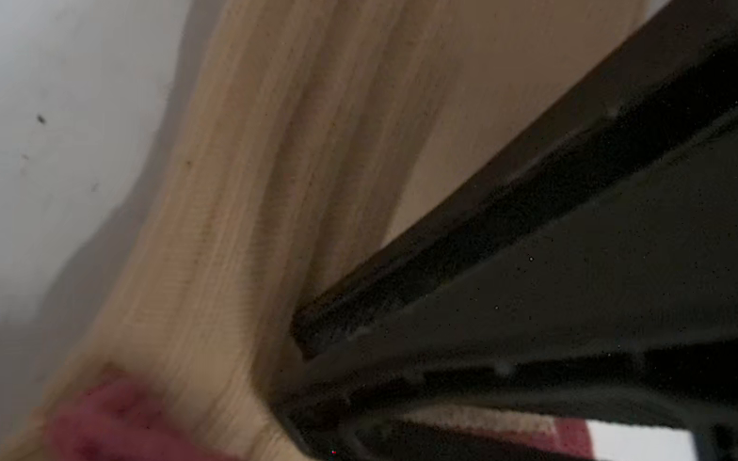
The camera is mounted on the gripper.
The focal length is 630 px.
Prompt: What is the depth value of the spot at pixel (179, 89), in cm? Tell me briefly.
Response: 10.4 cm from the camera.

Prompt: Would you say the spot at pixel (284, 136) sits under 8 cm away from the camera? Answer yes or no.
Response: No.

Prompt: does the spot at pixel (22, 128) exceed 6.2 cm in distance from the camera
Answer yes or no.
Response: Yes.

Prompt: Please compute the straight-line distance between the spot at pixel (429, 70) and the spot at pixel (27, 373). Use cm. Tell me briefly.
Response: Close to 8.4 cm.

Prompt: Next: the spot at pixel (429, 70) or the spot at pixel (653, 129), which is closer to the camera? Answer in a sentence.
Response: The spot at pixel (653, 129) is closest.

